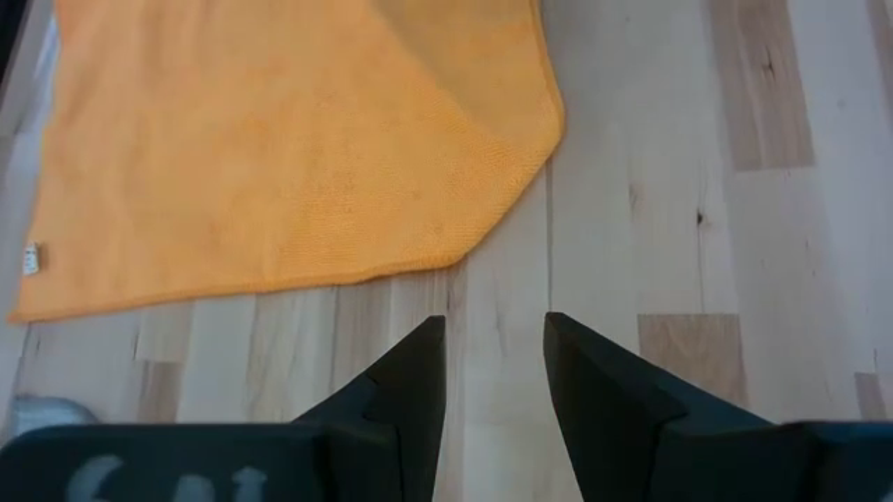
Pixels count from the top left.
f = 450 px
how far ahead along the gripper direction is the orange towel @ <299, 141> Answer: About 207 mm along the axis.
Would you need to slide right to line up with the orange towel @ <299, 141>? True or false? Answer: false
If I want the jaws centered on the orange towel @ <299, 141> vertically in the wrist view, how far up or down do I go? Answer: 25 mm up relative to the gripper axis.
